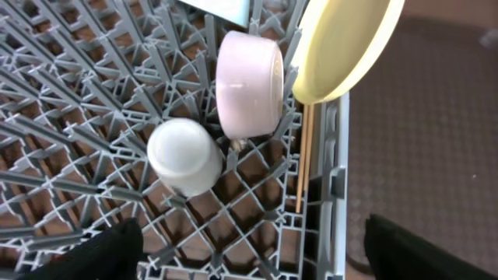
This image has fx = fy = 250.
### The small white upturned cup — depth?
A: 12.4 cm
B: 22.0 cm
B: 22.0 cm

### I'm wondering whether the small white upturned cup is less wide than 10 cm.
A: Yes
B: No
A: Yes

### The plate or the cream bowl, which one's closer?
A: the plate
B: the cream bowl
B: the cream bowl

